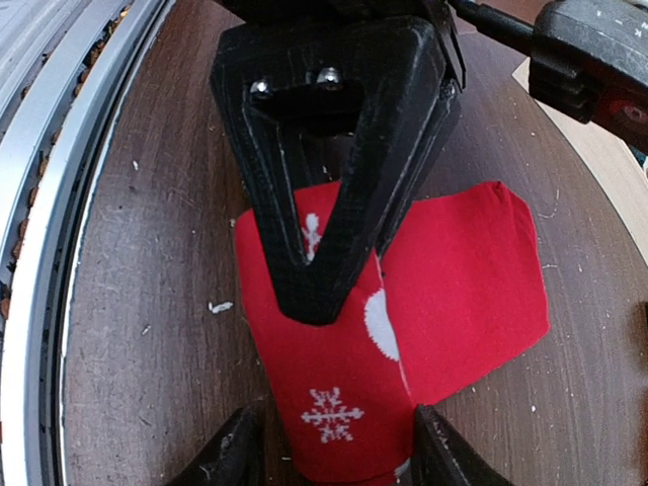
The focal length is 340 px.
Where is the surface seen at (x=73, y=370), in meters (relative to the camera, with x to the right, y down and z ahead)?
(-0.080, 0.041, 0.083)

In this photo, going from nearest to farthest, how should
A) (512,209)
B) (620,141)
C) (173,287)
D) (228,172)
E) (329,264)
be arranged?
(329,264) < (173,287) < (228,172) < (512,209) < (620,141)

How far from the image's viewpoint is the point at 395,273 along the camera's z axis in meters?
0.132

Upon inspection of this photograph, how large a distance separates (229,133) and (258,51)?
0.081 feet

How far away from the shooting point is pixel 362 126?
0.076m

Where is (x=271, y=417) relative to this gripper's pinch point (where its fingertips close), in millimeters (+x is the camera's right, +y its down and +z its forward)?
(-20, 3, 9)

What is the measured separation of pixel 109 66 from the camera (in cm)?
13.1

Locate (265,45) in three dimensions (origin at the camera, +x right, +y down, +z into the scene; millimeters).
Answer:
(-17, -53, 83)

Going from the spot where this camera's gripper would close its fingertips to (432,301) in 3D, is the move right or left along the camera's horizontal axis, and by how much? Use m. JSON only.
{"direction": "right", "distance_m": 0.040}

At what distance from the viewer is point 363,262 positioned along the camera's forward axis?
0.293ft

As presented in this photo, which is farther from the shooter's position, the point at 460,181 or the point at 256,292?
the point at 460,181

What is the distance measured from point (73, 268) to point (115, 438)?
58 mm

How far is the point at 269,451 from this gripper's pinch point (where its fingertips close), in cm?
2.4

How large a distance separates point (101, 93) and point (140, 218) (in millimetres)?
71

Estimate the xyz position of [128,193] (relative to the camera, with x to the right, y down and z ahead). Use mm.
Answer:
(-75, -17, 113)

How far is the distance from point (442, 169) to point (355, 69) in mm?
120

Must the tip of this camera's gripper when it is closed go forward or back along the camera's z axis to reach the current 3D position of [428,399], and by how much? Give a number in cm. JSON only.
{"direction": "forward", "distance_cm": 2.1}

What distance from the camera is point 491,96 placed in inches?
9.66

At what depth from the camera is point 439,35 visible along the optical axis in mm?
73

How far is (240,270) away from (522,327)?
0.410 ft

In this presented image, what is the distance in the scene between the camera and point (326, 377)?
8.4 cm

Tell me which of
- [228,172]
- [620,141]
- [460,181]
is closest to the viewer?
[228,172]

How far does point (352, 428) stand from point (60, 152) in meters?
0.145

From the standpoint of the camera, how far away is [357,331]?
87mm

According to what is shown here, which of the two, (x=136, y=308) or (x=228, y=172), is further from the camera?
(x=228, y=172)

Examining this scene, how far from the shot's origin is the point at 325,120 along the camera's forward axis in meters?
0.103

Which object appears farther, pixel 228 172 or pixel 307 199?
pixel 228 172
